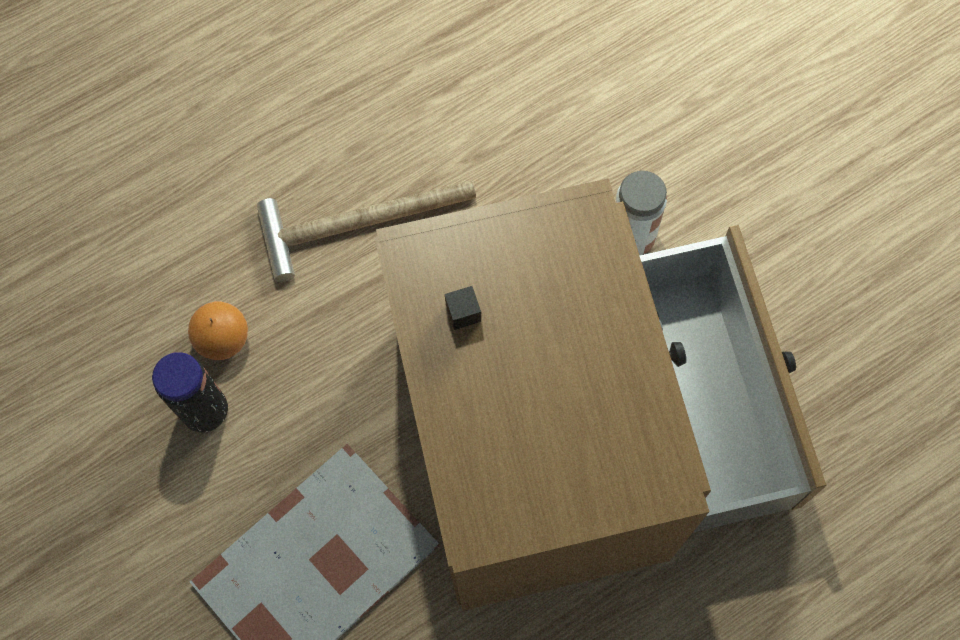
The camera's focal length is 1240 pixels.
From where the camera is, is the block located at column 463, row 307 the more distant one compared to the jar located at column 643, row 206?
no
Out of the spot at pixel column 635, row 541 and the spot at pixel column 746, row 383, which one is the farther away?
The spot at pixel column 746, row 383 is deeper.
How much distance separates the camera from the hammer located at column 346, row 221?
Estimated at 1.62 m.
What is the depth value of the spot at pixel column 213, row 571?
Its depth is about 1.48 m.
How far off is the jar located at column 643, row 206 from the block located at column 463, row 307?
Around 0.35 m, point to point.
